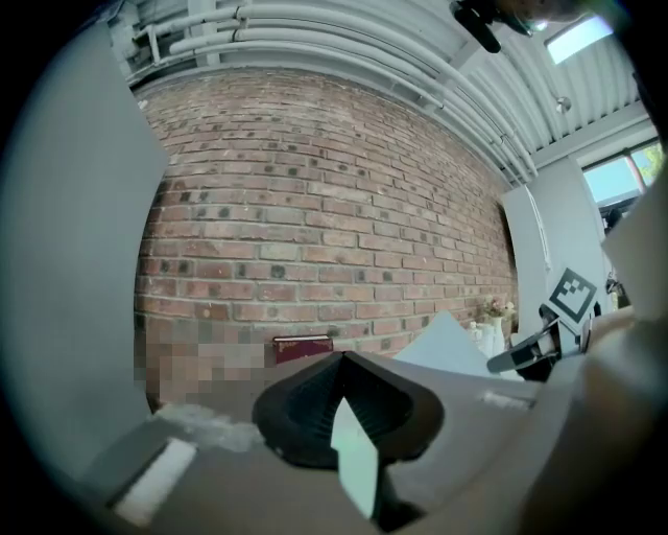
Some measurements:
1. Which one is closer to the lens, point (296,128) or point (209,198), in this image?
Point (209,198)
2. Which one is closer to the lens, point (328,395) or point (388,246), in this image?
Point (328,395)
3. Which one is closer to the lens, point (394,135) or point (253,358), in this image?
Point (253,358)
